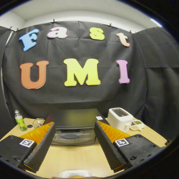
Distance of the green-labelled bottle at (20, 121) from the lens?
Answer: 36.1 centimeters
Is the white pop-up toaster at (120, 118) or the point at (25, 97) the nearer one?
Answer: the white pop-up toaster at (120, 118)
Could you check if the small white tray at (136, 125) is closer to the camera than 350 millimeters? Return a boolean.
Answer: false
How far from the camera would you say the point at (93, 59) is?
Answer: 80.2 centimeters
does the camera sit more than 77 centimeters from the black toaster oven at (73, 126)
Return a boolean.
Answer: false
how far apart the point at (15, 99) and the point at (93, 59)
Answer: 95.5 centimeters
